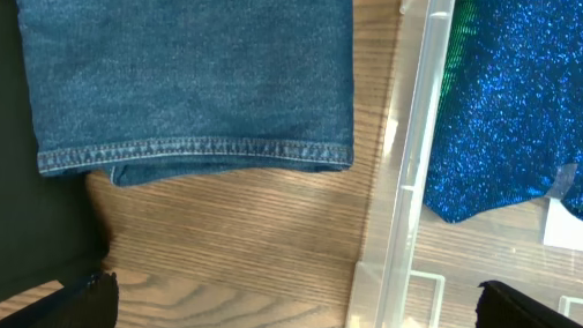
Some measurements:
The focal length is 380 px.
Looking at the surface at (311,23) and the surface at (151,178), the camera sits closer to the surface at (311,23).
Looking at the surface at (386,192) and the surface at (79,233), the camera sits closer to the surface at (79,233).
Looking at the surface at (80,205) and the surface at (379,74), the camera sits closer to the surface at (80,205).
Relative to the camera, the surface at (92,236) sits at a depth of twenty-six centimetres.
